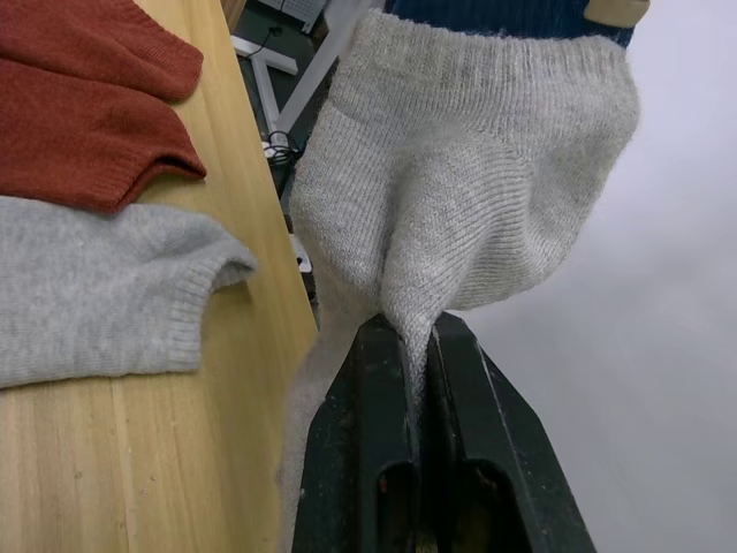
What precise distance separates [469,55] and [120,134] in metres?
0.207

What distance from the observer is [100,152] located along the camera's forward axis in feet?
0.725

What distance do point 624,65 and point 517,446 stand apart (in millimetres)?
87

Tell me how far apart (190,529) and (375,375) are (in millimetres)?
145

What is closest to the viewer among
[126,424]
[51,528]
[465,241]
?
[465,241]

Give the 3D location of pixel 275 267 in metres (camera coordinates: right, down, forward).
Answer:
(-0.053, -0.003, 0.260)

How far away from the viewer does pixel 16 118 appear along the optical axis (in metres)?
0.208

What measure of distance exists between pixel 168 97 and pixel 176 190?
0.073 metres

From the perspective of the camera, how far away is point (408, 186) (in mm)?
92

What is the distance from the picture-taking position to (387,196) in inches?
3.76

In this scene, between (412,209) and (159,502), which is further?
(159,502)

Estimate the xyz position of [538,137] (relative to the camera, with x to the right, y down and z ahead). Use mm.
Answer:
(36, -29, 95)

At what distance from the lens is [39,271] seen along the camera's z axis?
0.179 metres

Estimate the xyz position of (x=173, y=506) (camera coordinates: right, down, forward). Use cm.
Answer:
(-7.4, 8.9, 16.9)

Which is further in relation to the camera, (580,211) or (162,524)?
(162,524)

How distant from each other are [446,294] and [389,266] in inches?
0.47

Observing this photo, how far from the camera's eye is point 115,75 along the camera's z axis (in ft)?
0.838

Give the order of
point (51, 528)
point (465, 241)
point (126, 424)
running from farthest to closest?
1. point (126, 424)
2. point (51, 528)
3. point (465, 241)

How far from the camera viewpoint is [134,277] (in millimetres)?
198

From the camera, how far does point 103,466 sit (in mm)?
163

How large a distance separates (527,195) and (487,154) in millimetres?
13

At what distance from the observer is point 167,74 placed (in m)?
0.280
